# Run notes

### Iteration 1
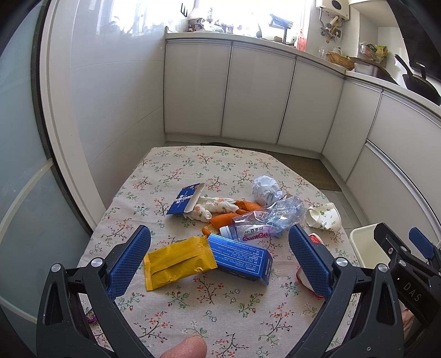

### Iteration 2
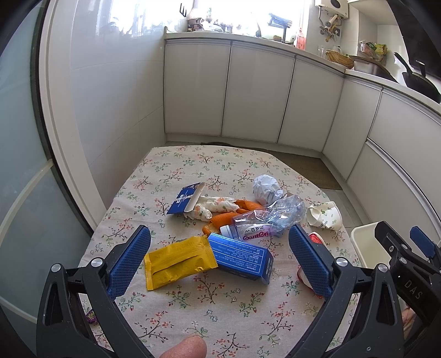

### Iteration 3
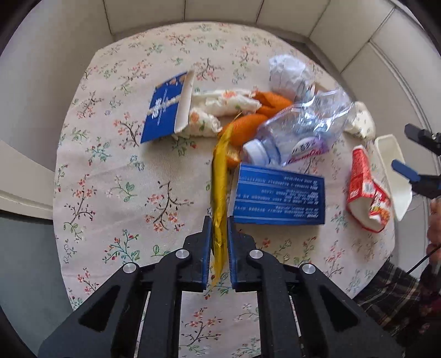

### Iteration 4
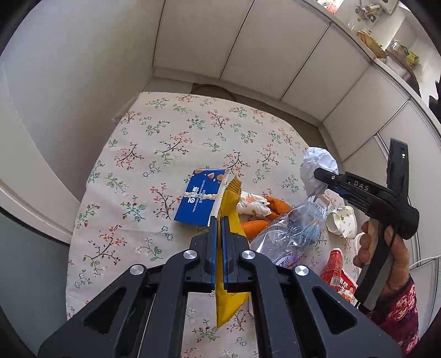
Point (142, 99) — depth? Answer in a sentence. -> The range from the camera to point (142, 99) is 35.0 centimetres.
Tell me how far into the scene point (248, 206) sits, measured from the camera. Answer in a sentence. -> Point (248, 206) sits 26.8 centimetres from the camera.
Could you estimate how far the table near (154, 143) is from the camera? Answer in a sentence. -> The z-distance from the camera to the table near (154, 143) is 29.7 centimetres.
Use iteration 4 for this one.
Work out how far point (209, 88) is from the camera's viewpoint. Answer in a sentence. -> Point (209, 88) sits 91.3 centimetres from the camera.
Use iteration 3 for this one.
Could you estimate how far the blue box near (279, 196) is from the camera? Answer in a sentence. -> Looking through the camera, the blue box near (279, 196) is about 15.2 centimetres away.
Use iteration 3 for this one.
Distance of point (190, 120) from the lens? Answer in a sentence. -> The z-distance from the camera to point (190, 120) is 17.5 centimetres.
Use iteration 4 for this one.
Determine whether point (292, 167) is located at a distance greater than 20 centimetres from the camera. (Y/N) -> Y
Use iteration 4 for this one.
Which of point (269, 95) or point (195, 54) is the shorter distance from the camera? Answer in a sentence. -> Checking point (269, 95) against point (195, 54), the one with less depth is point (195, 54).
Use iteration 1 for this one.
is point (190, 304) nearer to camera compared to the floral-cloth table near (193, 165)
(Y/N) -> Y
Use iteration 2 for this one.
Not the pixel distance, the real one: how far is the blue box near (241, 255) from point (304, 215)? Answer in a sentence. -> The segment joining the blue box near (241, 255) and point (304, 215) has a length of 21.9 centimetres.
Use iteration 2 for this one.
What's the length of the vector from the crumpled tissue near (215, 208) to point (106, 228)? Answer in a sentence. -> The crumpled tissue near (215, 208) and point (106, 228) are 25.2 centimetres apart.
